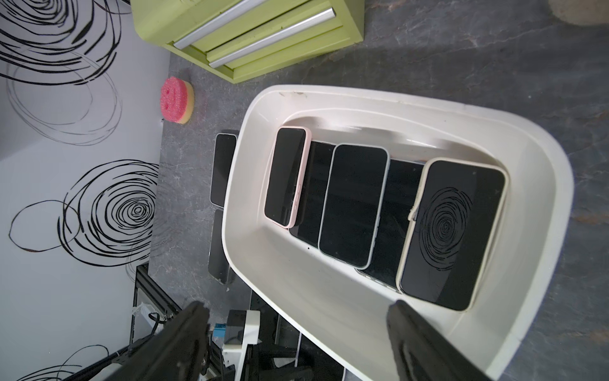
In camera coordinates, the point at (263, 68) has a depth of 39.4cm.
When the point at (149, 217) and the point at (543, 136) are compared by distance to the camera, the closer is the point at (543, 136).
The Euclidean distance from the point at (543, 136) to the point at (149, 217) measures 88.7cm.
